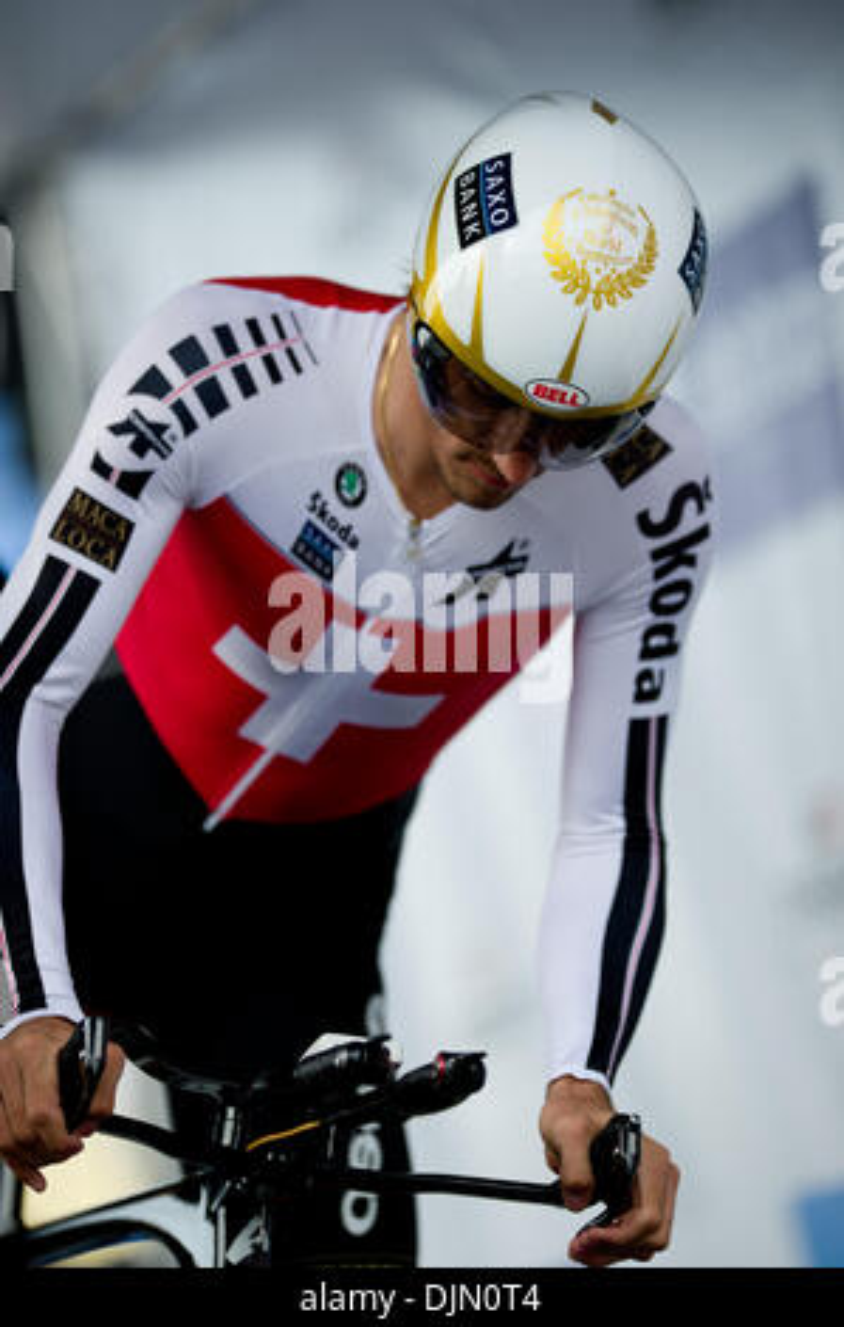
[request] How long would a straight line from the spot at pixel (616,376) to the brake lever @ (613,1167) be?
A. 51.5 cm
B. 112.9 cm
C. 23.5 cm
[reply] A
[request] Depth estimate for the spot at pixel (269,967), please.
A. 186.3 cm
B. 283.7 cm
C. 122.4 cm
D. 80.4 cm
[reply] A
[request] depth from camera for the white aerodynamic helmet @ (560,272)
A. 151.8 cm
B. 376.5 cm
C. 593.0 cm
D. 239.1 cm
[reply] A
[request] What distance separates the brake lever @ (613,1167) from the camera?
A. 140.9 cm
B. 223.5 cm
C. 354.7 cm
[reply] A
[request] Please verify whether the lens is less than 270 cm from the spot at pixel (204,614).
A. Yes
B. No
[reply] A
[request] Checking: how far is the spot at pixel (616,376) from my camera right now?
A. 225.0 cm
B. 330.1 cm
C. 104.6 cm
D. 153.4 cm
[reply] D
